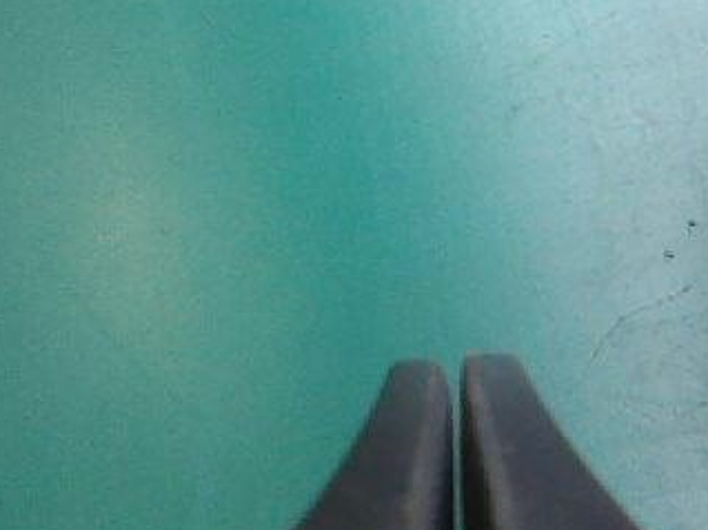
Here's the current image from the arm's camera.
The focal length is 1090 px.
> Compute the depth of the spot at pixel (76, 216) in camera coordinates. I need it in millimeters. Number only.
443
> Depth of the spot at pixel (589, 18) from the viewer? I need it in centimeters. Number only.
41.0
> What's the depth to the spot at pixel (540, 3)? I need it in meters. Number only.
0.419
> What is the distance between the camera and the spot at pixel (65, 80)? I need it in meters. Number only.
0.470
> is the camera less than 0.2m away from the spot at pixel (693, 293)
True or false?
false
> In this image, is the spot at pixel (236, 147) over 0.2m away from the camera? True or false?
true
